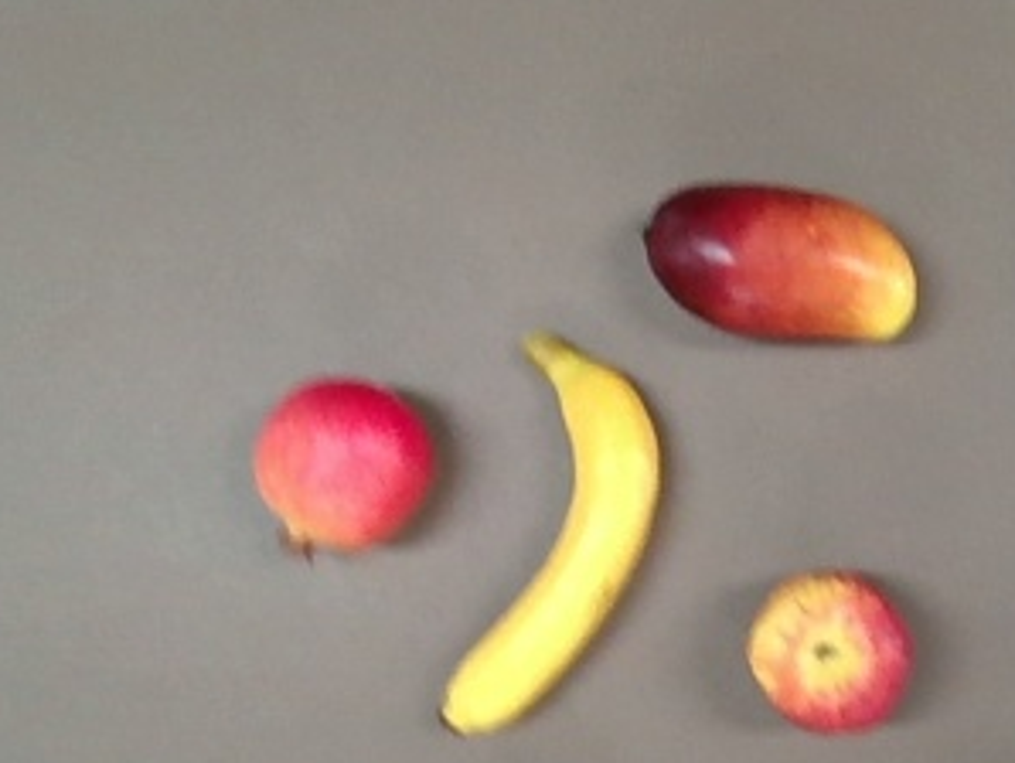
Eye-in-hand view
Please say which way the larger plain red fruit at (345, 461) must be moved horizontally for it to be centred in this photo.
right

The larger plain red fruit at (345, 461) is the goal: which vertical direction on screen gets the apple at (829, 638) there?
up

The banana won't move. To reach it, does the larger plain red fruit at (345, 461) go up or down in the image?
down

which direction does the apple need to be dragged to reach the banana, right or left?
left

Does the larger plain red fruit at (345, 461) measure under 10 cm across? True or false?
true

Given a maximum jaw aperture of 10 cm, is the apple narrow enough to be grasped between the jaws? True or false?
true

